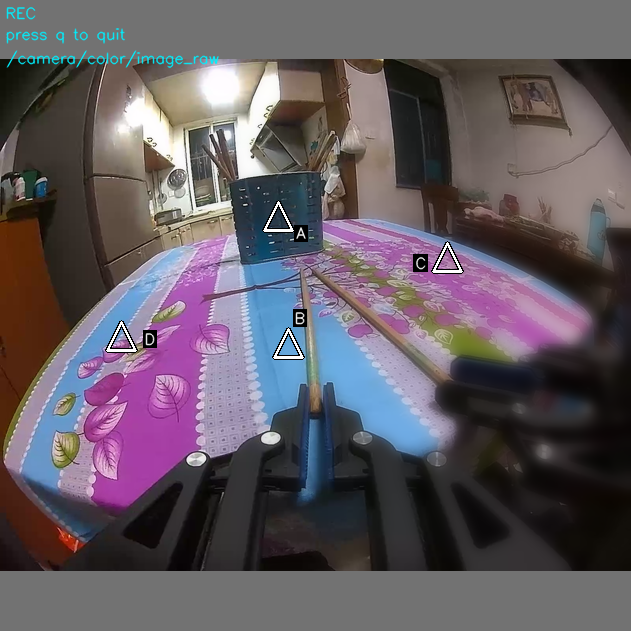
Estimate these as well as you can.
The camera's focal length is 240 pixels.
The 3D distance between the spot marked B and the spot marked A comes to 10 inches.
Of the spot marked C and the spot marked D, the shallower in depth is the spot marked D.
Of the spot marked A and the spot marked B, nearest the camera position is the spot marked B.
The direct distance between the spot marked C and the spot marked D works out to 20 inches.
